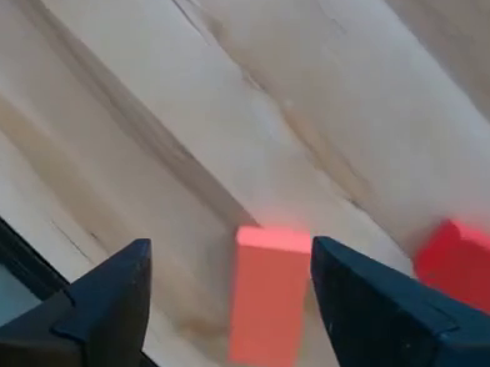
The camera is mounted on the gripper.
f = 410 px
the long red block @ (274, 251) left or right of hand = right
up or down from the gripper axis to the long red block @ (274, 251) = down
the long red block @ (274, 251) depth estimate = 16.2 cm
